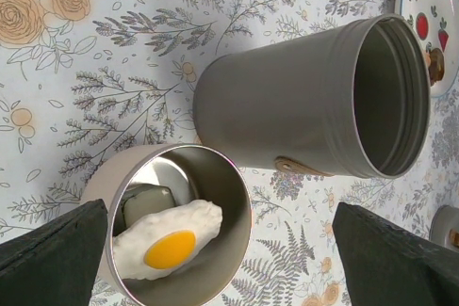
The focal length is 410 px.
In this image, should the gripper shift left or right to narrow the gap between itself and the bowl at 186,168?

Left

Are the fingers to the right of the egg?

Yes

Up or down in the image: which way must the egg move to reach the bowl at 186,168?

Up

